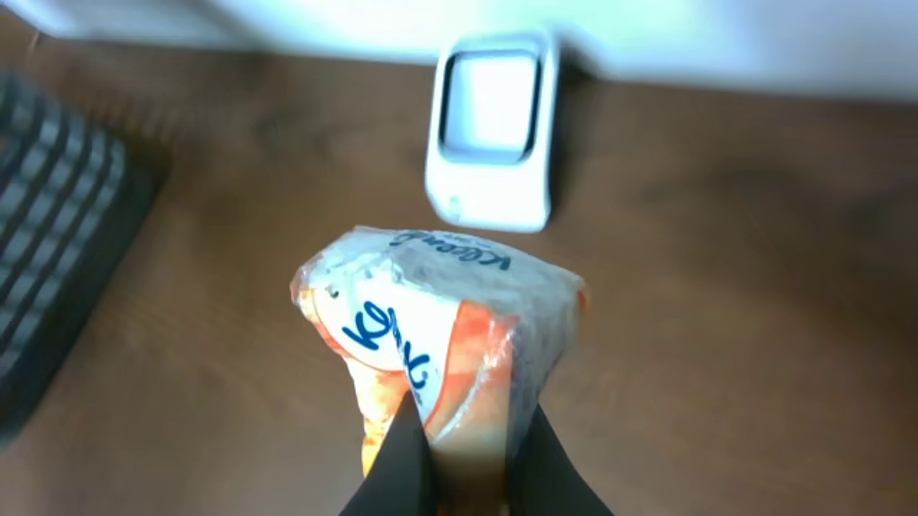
Operator: If a robot cleared objects in order of distance from the camera, nearest first, would the crinkled orange-and-white packet seen at (445,313) be cleared before the white box scanner?
Robot: yes
Operator: In pixel coordinates where y counts downward from the top row, which of the white box scanner or the crinkled orange-and-white packet seen at (445,313) has the larger y value?
Robot: the crinkled orange-and-white packet
Operator: By the rule that equal-sized things look smaller with distance, which of two equal-sized objects at these positions would seem smallest, the white box scanner or the crinkled orange-and-white packet seen at (445,313)?
Robot: the white box scanner
